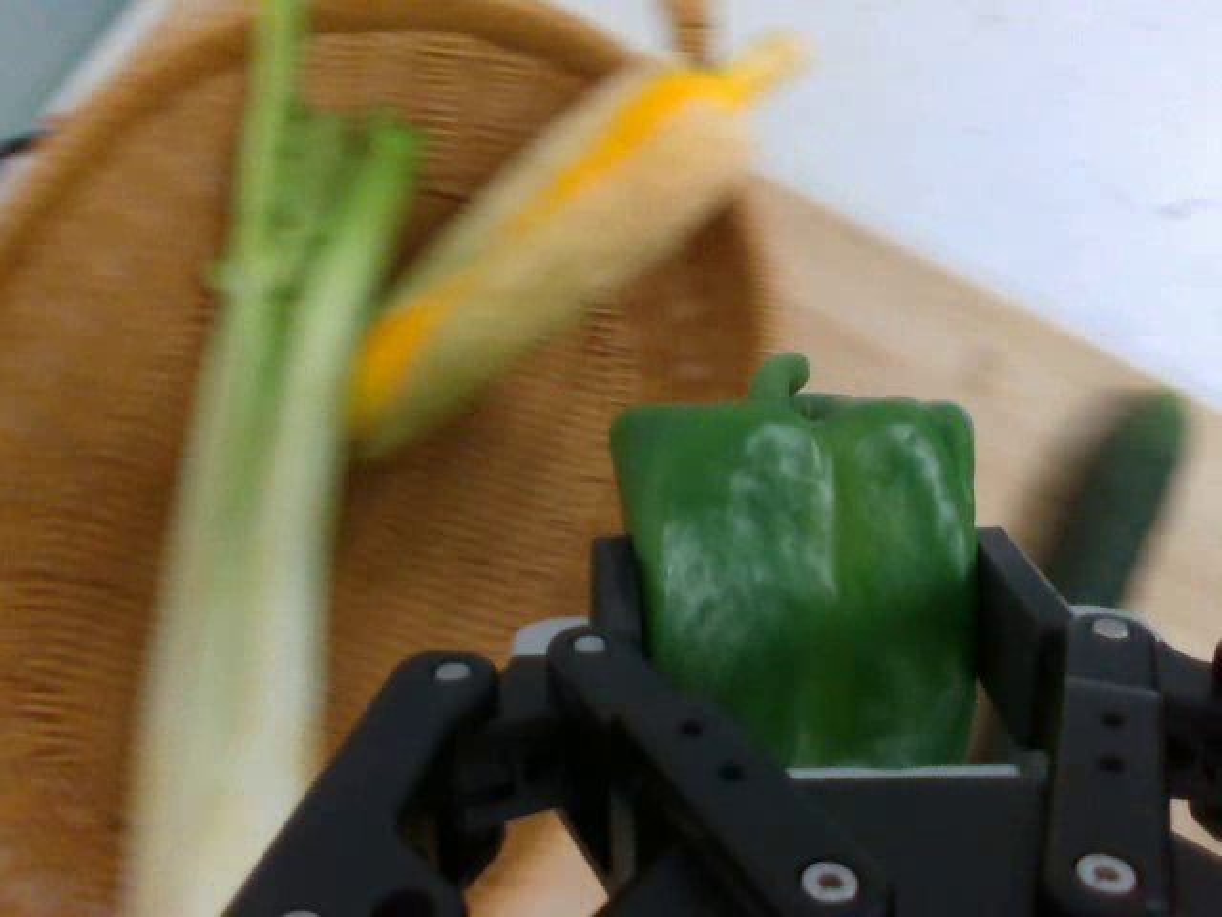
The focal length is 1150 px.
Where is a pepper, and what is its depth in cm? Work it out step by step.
Pixel: (802, 574)
Edges: (640, 561), (974, 561)
Span in the image = 974 − 640 = 334 px
True span ≈ 5.0 cm
Distance from the camera = focal length × true span / span in the image = 1150 × 5.0 / 334 = 17.2 cm
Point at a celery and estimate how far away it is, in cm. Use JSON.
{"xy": [258, 516], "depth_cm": 39.3}
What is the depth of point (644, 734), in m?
0.117
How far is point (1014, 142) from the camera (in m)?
0.517
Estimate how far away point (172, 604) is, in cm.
39.3
